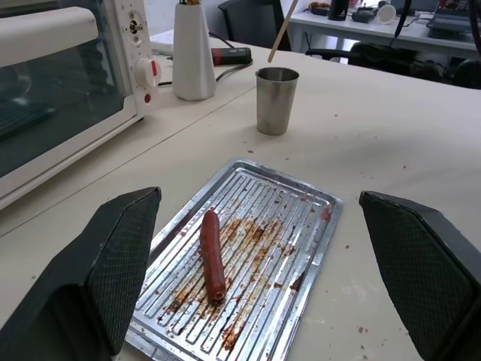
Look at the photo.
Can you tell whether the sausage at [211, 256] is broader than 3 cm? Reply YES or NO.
NO

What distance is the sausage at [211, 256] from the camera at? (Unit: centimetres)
25.5

